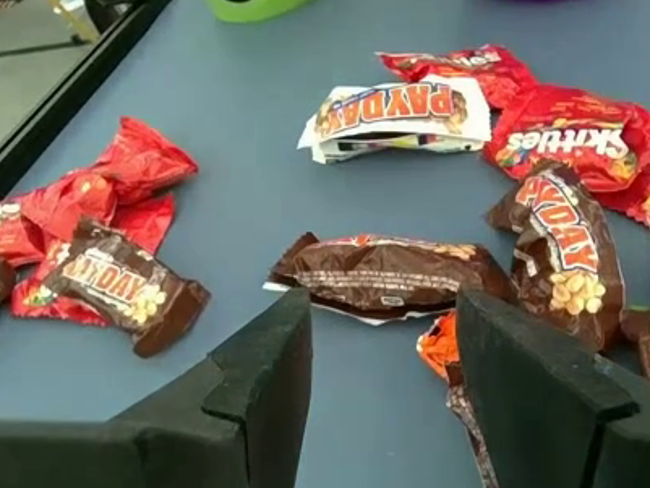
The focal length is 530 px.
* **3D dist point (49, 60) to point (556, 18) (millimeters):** 3110
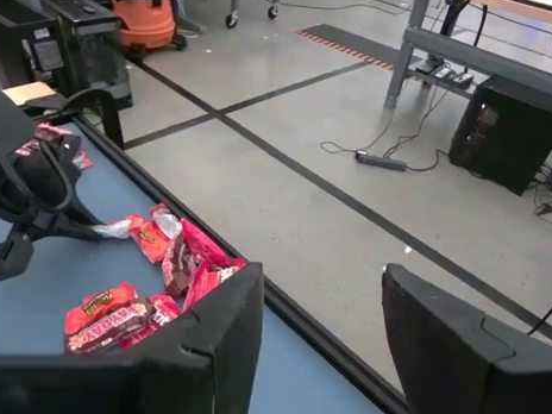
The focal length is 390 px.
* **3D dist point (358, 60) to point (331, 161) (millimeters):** 1645
